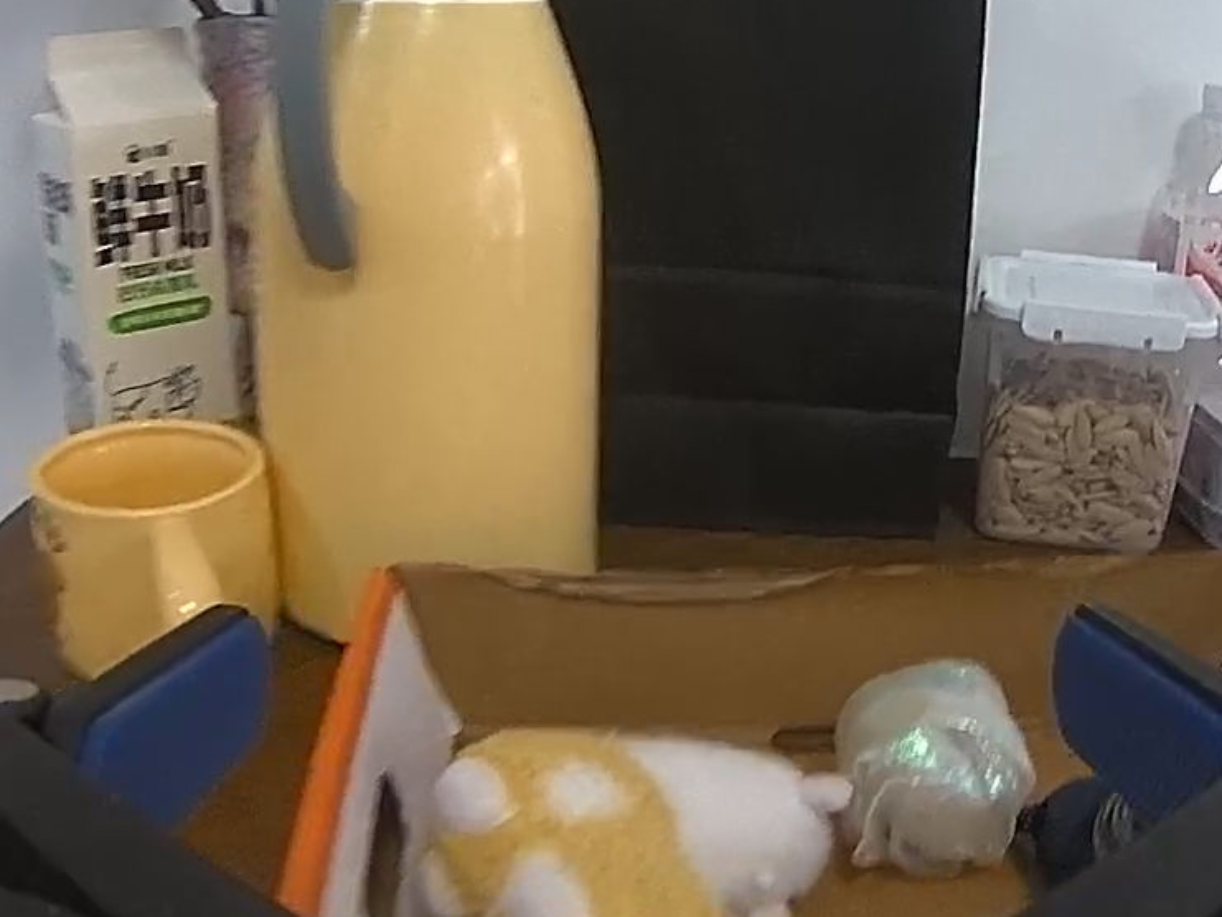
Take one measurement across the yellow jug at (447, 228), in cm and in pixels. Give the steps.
Actual size ≈ 13.0 cm
Edge pixels: (255, 235), (598, 224)
Size in pixels = √((598 − 255)² + (235 − 224)²) = 343 px
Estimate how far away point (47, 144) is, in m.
0.510
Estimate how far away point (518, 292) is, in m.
0.448
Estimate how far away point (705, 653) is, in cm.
40.4
